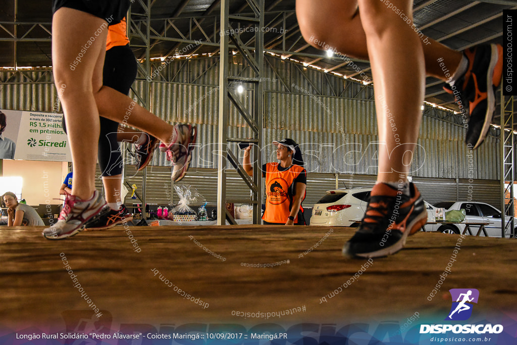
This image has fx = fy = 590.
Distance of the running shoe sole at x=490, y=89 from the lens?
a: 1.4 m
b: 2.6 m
a

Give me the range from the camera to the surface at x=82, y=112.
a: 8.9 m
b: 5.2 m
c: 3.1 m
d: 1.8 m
d

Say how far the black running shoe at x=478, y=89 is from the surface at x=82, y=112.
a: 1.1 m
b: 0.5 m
a

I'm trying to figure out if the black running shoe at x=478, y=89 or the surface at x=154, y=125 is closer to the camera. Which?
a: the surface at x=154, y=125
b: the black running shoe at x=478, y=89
b

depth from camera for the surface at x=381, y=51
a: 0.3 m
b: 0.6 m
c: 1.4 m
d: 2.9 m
c

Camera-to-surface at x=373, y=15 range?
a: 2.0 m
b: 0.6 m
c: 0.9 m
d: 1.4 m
d

